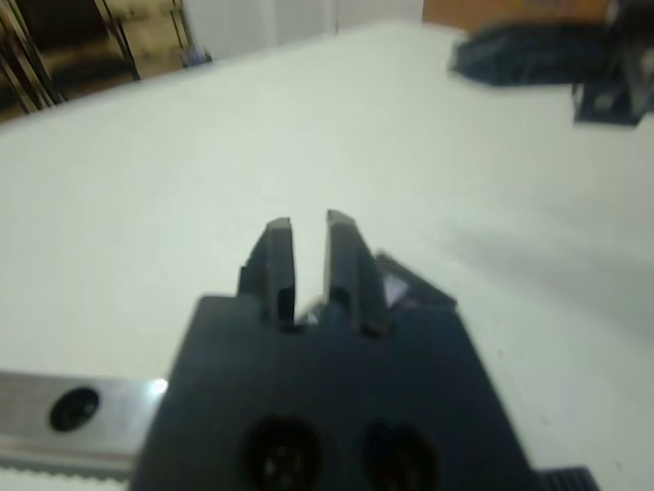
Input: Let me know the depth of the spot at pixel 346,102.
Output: Close to 41.5cm.
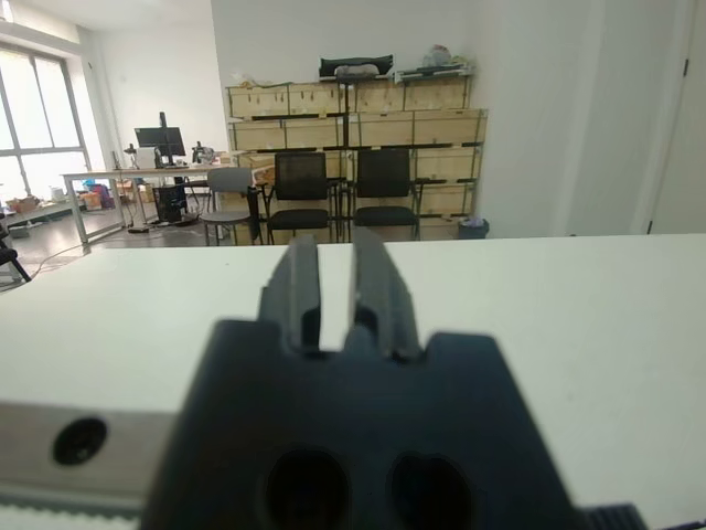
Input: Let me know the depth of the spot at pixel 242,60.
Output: Close to 286.7cm.
